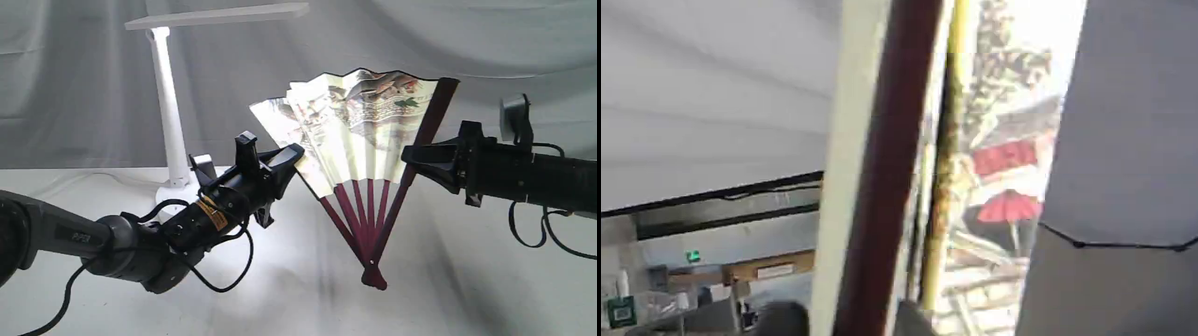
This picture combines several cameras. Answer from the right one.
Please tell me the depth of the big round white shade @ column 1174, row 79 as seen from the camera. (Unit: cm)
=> 217.7 cm.
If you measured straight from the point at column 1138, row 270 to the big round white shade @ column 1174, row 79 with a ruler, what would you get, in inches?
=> 125.5 in.
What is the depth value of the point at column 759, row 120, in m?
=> 2.255 m.
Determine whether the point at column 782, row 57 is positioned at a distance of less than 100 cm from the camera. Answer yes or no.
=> No.
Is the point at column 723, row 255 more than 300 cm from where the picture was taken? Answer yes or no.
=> Yes.
